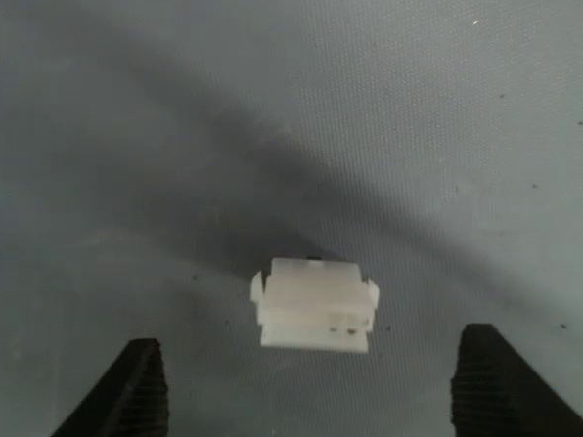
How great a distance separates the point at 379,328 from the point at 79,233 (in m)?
0.081

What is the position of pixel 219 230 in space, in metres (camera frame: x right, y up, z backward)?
(-0.018, -0.003, -0.148)

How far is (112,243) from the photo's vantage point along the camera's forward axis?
0.150 m

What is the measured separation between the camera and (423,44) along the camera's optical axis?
13.2 cm

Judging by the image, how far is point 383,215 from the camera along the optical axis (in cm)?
14.6

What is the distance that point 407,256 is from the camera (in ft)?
0.492

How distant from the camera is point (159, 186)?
5.70 inches

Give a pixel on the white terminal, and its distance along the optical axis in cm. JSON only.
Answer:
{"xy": [315, 306], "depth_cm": 12.9}

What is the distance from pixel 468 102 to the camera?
5.37 inches

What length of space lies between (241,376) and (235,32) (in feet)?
0.295

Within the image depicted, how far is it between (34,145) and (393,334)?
10.2 cm

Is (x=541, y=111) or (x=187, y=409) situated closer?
(x=541, y=111)

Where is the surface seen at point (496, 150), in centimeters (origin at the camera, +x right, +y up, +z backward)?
(4.8, 1.6, -14.0)

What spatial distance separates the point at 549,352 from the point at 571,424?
0.078 metres

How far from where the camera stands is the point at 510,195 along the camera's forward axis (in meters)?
0.144

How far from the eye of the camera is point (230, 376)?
0.163 meters

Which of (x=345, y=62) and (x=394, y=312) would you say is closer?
(x=345, y=62)
